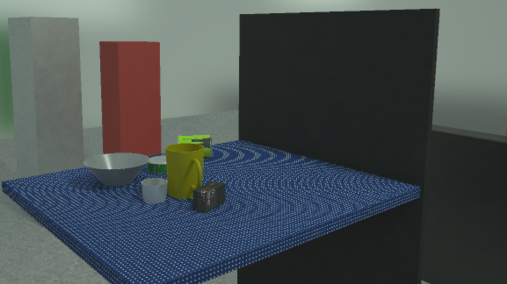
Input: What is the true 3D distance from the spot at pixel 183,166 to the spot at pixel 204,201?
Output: 11.9 cm.
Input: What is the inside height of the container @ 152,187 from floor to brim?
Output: 4.2 cm.
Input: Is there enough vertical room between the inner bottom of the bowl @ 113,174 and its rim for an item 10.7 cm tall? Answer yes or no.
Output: No.
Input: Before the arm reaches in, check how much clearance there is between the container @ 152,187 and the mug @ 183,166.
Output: 1.0 cm.
